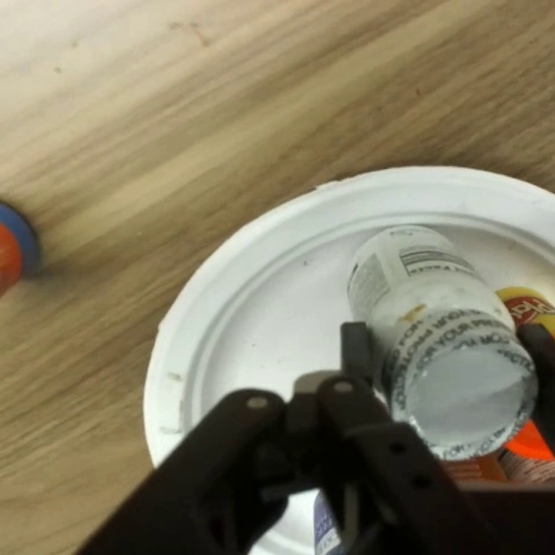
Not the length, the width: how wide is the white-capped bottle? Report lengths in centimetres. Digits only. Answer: 3.8
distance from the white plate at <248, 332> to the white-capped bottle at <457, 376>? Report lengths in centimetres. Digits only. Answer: 10.9
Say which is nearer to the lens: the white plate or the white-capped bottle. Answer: white-capped bottle
